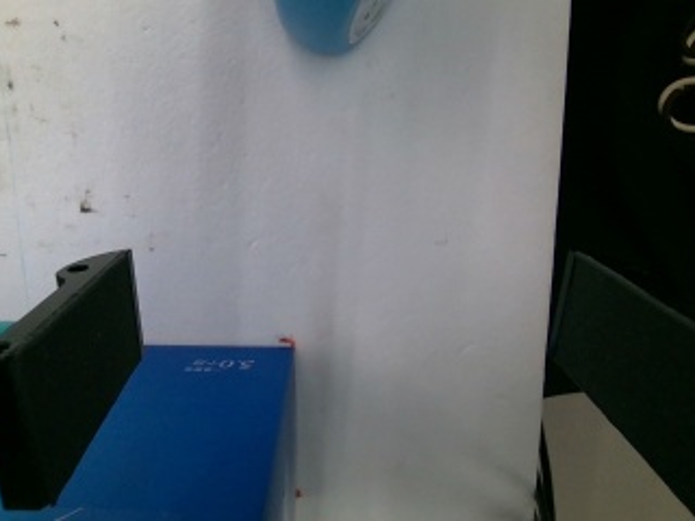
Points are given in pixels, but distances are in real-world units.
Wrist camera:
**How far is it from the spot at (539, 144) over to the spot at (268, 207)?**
That's roughly 14.7 centimeters.

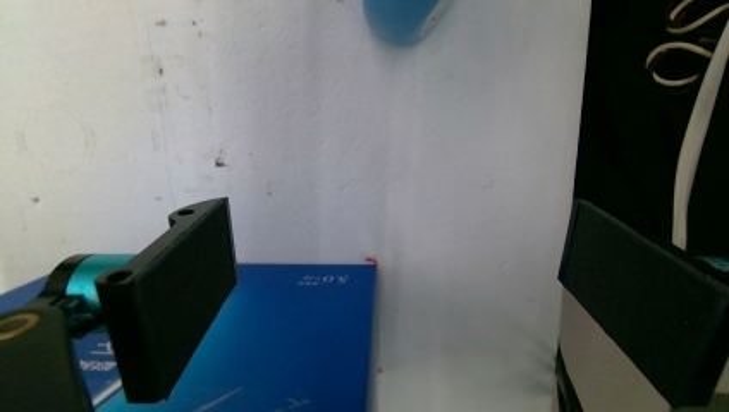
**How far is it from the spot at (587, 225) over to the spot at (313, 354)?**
That's roughly 13.7 centimeters.

